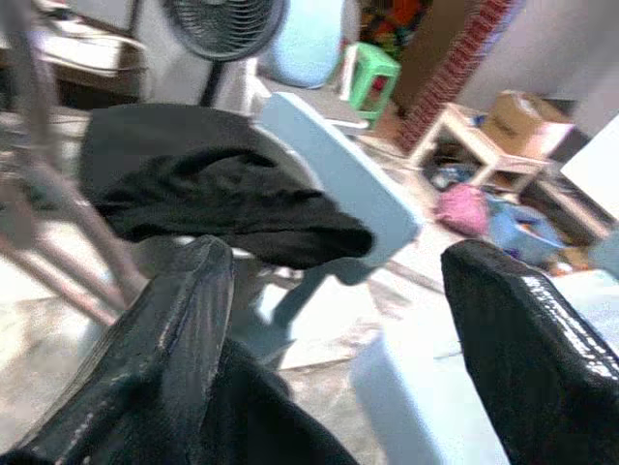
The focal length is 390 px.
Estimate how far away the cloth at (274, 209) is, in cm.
48.6
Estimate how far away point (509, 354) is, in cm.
7.3
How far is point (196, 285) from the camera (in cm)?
7.2
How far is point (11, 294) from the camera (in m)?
0.89
